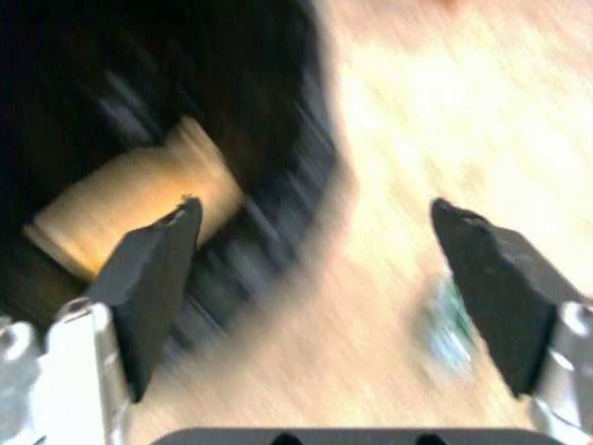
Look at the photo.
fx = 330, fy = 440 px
### When you look at this photo, can you tell me which of the two, the point at (570, 228) or the point at (365, 102), is positioned farther away from the camera that took it?
the point at (365, 102)

### Is the point at (490, 0) nearer the camera than the point at (560, 109) is? (Y/N)
N

### Checking: how far is the point at (565, 107) from my camera right now? No need to be exact.
66 cm

